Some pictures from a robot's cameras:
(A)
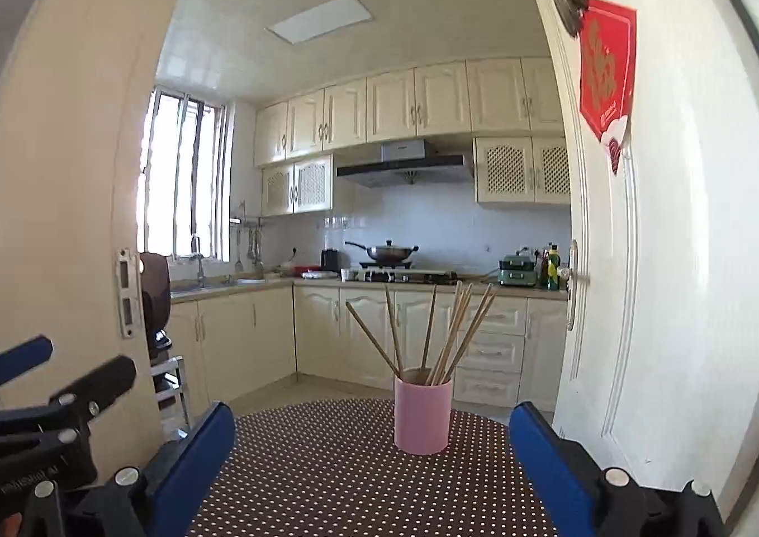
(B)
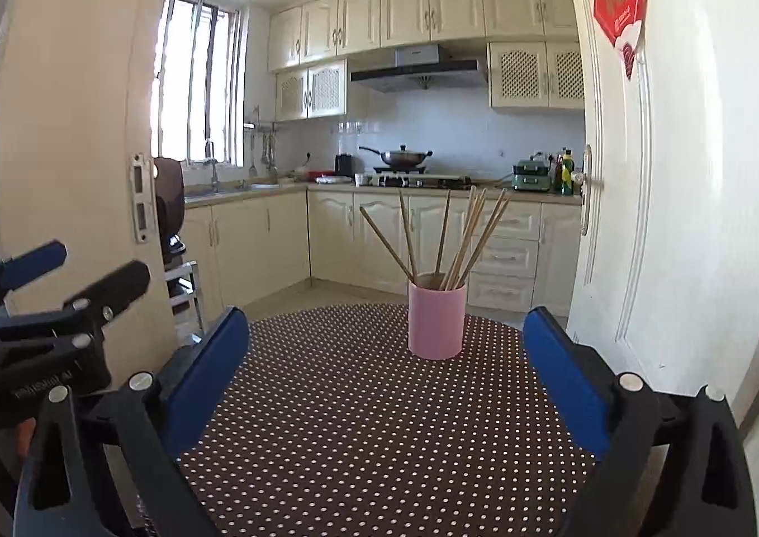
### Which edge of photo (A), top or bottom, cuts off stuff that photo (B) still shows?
bottom

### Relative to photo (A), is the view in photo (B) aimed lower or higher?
lower

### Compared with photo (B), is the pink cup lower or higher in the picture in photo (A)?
lower

